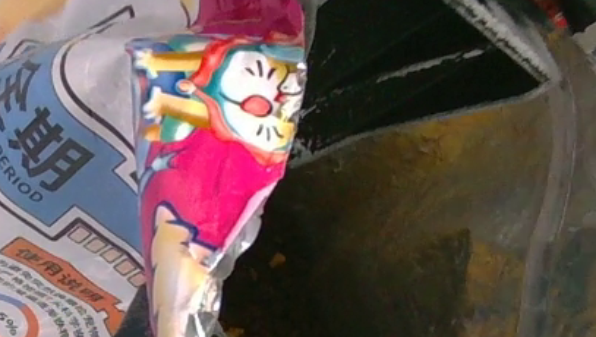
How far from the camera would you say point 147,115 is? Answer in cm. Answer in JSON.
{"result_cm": 10.2}
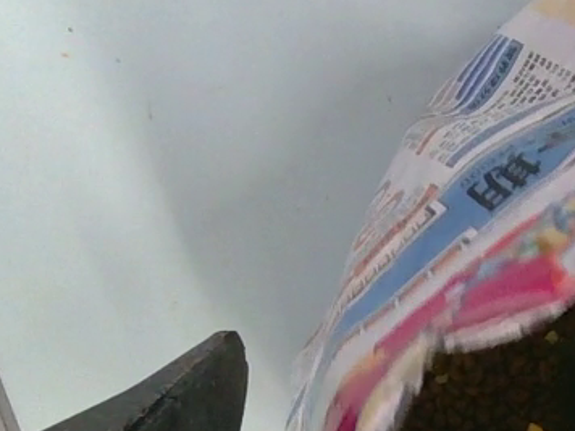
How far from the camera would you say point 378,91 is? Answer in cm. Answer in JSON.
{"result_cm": 41.8}
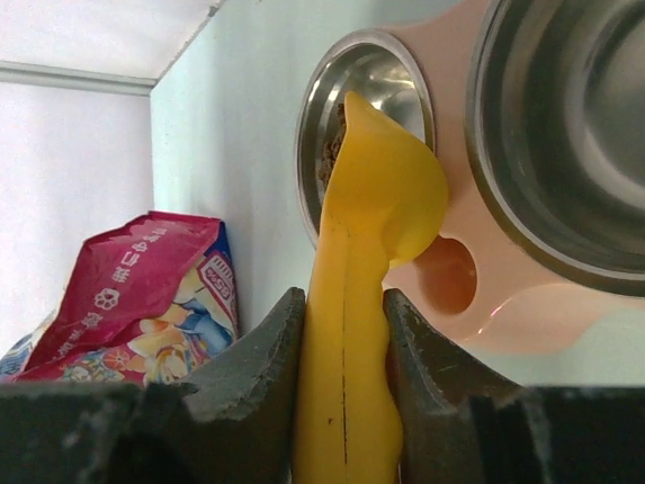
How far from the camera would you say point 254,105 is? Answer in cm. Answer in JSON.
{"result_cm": 51.9}
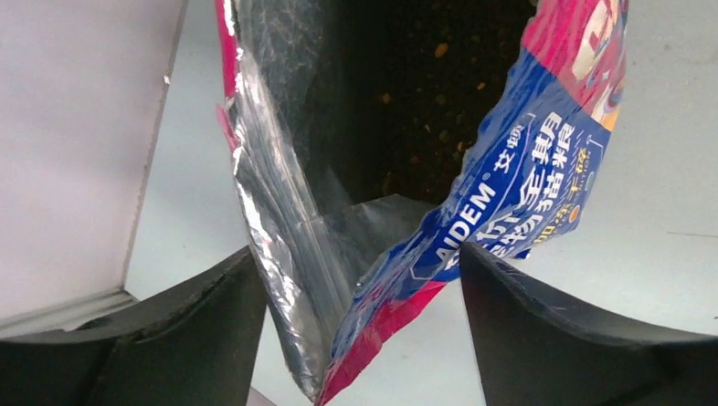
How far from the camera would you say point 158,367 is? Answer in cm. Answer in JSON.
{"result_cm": 7.1}
